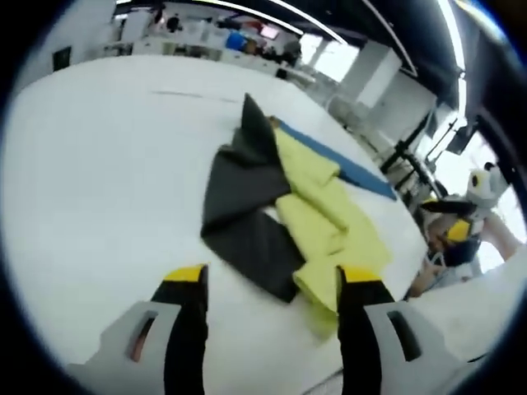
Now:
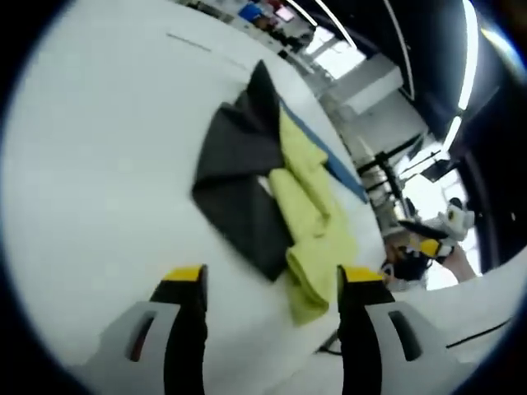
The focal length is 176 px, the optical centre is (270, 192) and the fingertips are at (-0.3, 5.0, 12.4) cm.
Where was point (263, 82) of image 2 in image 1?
[254, 114]
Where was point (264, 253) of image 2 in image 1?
[276, 280]
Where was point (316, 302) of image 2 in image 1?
[329, 317]
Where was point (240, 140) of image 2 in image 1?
[242, 177]
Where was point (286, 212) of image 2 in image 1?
[296, 236]
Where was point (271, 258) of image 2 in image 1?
[283, 283]
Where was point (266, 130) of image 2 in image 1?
[266, 160]
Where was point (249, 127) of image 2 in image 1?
[249, 162]
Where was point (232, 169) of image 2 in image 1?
[238, 207]
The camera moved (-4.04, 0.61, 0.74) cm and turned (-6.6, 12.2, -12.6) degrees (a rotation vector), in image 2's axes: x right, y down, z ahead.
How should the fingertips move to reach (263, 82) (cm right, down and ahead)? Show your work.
Match in image 1: (254, 114)
Lens distortion: noticeable, but triangulation still works here
With the camera's turn undone = (254, 114) rotated by (6.6, -12.2, 12.6) degrees = (235, 79)
Shift in x = 235 - 263 = -28 px
Pixels from centre = 235 - 270 = -35 px
Depth = (focal length · move right - pixels from centre · move ahead) / shift = (176 · (-4.04) - (-35) · 0.74) / (-28) = (-711.04 - (-25.9)) / (-28) = -685.14 / (-28) = 24.5 cm
Right of the camera ≈ -1.2 cm
Down from the camera ≈ -18.0 cm
Offset = (right, down, depth) - fingertips = (-1.2, -18.0, 24.5) - (-0.3, 5.0, 12.4) = (-0.9, -23.0, 12.1) cm
Would closing now pinch that exact spot? no
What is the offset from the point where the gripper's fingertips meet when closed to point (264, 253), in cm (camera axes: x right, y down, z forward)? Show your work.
Match in image 1: (276, 280)
Lens distortion: small
With the camera's turn undone = (276, 280) rotated by (6.6, -12.2, 12.6) degrees = (222, 253)
Shift in x = 222 - 264 = -42 px
Pixels from centre = 222 - 270 = -48 px
Depth = (focal length · move right - pixels from centre · move ahead) / shift = (176 · (-4.04) - (-48) · 0.74) / (-42) = (-711.04 - (-35.52)) / (-42) = -675.52 / (-42) = 16.1 cm
Right of the camera ≈ -0.6 cm
Down from the camera ≈ 5.8 cm
Offset = (right, down, depth) - fingertips = (-0.6, 5.8, 16.1) - (-0.3, 5.0, 12.4) = (-0.3, 0.8, 3.7) cm
Would closing now pinch that exact spot? no
